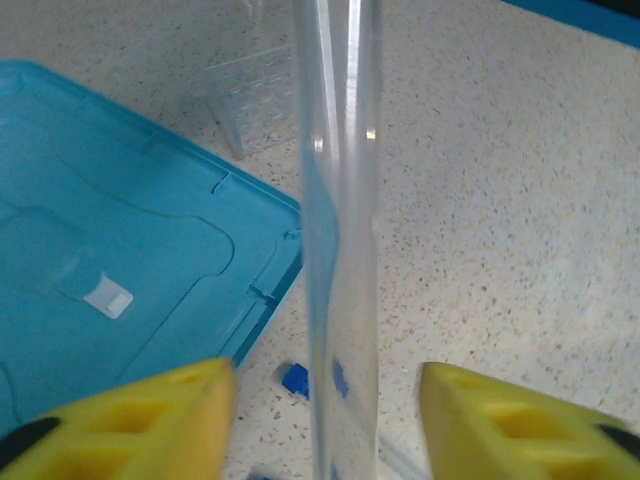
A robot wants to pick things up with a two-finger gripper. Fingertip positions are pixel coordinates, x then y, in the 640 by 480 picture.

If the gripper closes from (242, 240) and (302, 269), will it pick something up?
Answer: No

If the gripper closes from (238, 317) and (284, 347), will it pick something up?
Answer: Yes

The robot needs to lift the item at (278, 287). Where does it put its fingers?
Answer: [[239, 296], [293, 326]]

